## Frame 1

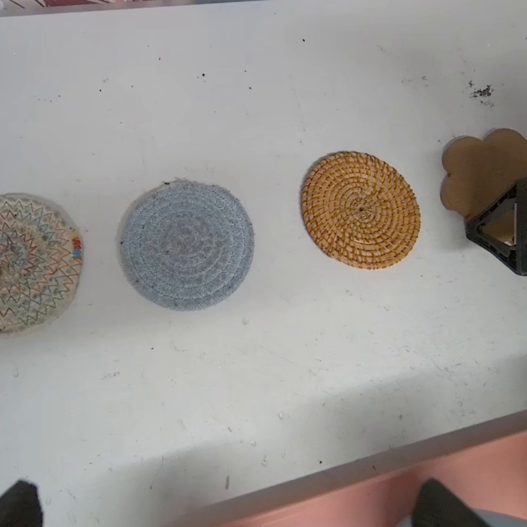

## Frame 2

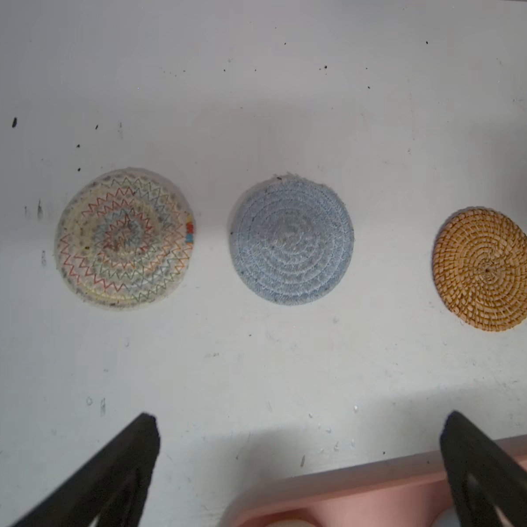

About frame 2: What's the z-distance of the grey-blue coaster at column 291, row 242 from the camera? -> The camera is 0.255 m from the grey-blue coaster at column 291, row 242.
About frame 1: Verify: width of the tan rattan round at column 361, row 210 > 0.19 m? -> No.
